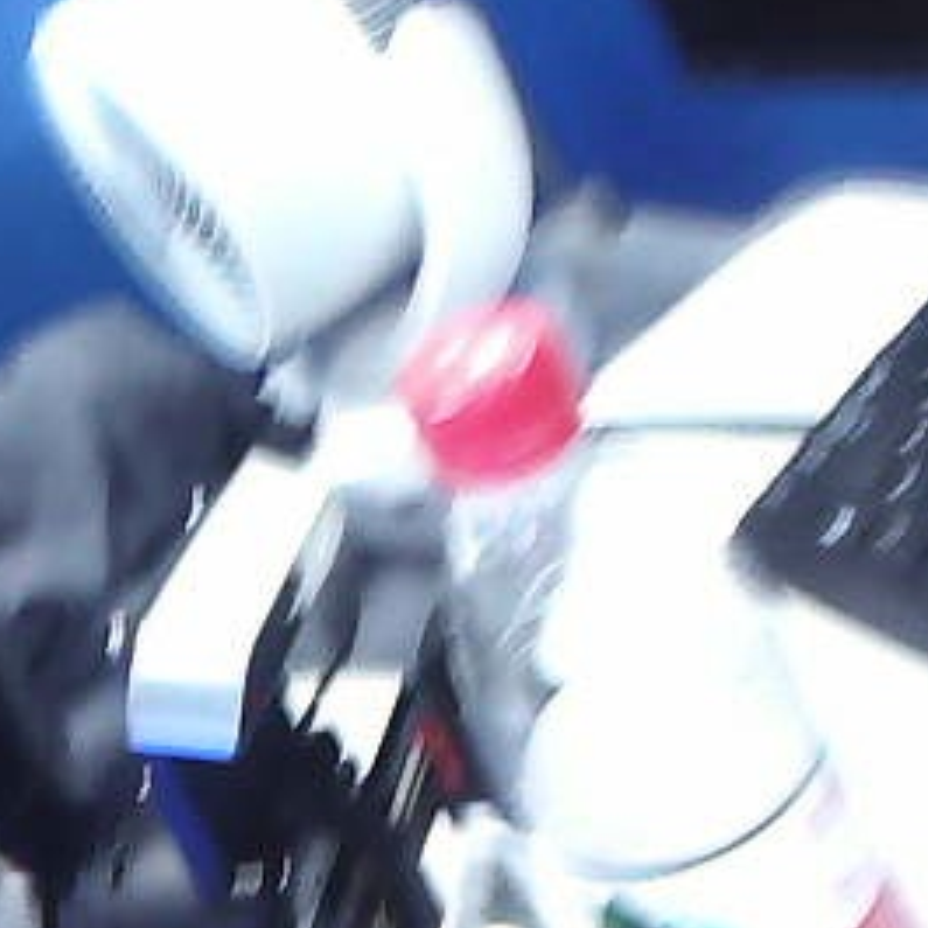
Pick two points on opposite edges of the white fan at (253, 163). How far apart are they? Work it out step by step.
Real span ~ 19.8 cm
Opposite edges: (123, 247), (476, 20)
Apparent span = sqrt((476 - 123)**2 + (247 - 20)**2) = 420 px
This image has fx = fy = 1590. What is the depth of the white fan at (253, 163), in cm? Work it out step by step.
Depth = focal length * real span / apparent span = 1590 * 19.8 / 420 = 75.0 cm
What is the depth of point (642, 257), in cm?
83.5
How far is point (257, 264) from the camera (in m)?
0.697
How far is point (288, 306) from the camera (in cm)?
72.0
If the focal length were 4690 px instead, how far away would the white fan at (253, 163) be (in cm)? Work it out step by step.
Depth = focal length * real span / apparent span = 4690 * 19.8 / 420 = 221.1 cm
